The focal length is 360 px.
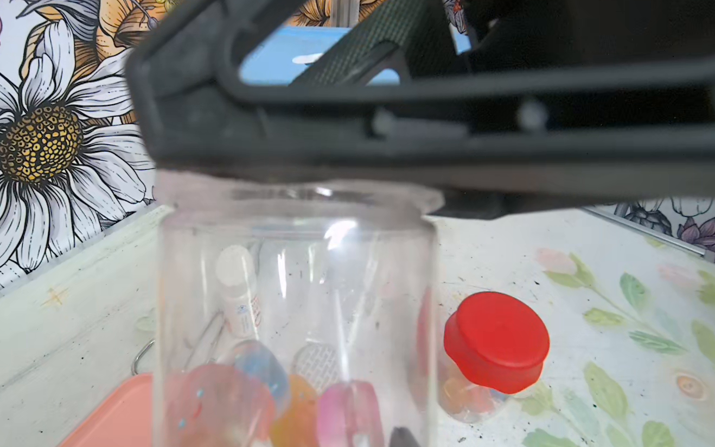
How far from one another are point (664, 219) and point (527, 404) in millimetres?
408

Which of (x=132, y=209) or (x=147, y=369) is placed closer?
(x=147, y=369)

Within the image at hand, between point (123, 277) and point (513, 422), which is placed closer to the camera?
point (513, 422)

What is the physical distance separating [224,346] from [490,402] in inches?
12.62

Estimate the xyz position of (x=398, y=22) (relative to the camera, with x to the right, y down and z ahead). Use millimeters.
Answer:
(10, -53, 112)

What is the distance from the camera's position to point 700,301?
47.8 centimetres

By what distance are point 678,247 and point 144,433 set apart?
68.4 cm

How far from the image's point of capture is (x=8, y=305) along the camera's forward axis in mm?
376

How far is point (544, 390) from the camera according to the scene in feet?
1.239

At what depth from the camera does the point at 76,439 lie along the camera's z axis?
280mm

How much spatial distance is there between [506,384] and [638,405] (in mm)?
178

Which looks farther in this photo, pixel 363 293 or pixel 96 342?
pixel 96 342

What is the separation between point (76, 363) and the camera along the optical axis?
33.7 cm

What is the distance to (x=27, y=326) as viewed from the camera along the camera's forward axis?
35.9cm

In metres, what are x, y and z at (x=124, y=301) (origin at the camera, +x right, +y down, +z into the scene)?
(-0.285, 0.089, 0.400)

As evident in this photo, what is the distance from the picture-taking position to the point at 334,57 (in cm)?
10.7

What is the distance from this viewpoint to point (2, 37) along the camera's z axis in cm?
33.8
